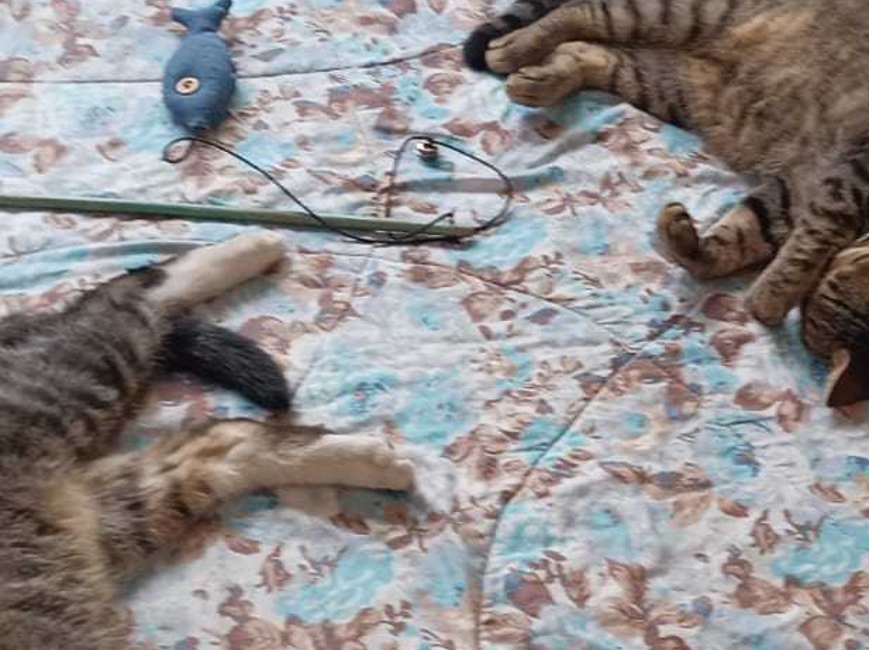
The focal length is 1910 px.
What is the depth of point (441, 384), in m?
1.088
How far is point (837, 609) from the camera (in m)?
1.009
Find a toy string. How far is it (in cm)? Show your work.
Location: (390, 190)
Endpoints: (165, 159), (507, 213)
Size in the image = √((507 - 165)² + (213 - 159)²) = 346 px
Real size ≈ 21.4 cm
Depth = focal length · real size / size in the image = 1910 · 21.4 / 346 = 118.1 cm
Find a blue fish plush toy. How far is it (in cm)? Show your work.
Location: (199, 69)
Endpoints: (192, 134), (206, 9)
Size in the image = √((206 - 192)² + (134 - 9)²) = 126 px
Real size ≈ 8.0 cm
Depth = focal length · real size / size in the image = 1910 · 8.0 / 126 = 121.3 cm
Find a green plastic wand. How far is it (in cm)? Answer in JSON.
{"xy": [152, 208], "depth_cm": 115.1}
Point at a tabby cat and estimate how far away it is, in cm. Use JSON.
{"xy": [806, 139], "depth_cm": 125.3}
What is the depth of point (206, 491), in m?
1.013
